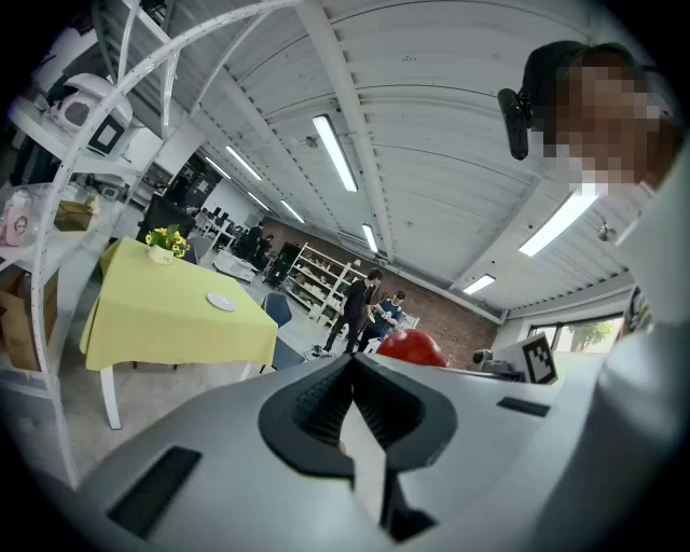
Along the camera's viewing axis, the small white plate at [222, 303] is 0.68 m out.
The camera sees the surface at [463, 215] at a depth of 2.06 m.
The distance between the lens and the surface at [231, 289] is 0.94 m.
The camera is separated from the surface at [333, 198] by 3.86 m.
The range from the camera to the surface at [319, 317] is 4.82 m.
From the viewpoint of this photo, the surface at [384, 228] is 3.58 m away.
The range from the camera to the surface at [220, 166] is 4.03 m.
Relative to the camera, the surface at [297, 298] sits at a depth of 5.27 m.
